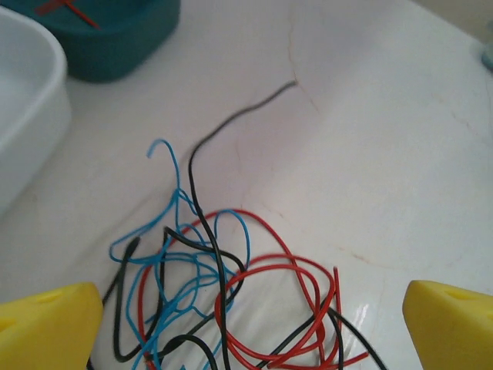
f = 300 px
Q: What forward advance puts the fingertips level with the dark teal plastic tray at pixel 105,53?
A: 195 mm
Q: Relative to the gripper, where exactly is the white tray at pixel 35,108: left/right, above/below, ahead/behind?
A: 132 mm to the left, 35 mm up and 115 mm forward
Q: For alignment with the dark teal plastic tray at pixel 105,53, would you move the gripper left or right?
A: Left
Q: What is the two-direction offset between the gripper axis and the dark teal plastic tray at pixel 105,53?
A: 118 mm to the left and 62 mm up
